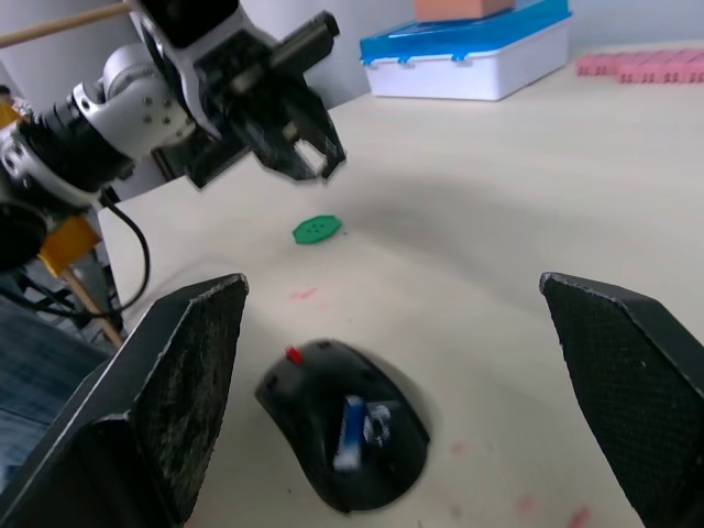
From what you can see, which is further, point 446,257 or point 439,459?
point 446,257

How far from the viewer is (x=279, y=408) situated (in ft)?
0.712

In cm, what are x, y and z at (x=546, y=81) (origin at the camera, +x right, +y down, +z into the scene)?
(27.9, -25.5, 61.6)

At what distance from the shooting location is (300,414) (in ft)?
0.679

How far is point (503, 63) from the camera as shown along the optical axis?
1.887ft

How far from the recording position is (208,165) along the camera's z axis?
23.1 centimetres

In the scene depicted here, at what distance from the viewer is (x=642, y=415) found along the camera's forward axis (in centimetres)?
6.7

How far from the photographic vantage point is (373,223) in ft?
1.274

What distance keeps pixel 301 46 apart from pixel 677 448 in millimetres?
216

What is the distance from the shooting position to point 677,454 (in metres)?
0.060

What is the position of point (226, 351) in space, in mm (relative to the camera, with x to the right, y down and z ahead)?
(-26, 19, 87)

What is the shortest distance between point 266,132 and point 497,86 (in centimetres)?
49.0

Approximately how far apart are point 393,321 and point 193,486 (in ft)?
0.701

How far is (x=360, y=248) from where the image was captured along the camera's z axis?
0.360 m

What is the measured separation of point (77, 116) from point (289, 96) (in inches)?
6.13

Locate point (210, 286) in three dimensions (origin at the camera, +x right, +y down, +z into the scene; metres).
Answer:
(-0.028, 0.005, 0.086)

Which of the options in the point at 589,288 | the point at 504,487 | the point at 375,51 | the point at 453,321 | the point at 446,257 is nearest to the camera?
the point at 589,288

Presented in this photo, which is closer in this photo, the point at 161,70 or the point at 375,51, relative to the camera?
the point at 161,70

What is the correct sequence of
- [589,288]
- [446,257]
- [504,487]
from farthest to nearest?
[446,257] → [504,487] → [589,288]

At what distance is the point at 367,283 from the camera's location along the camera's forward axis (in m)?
0.317

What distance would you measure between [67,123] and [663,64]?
604 millimetres

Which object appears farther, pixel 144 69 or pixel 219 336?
pixel 144 69

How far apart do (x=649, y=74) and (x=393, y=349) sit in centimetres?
49.0
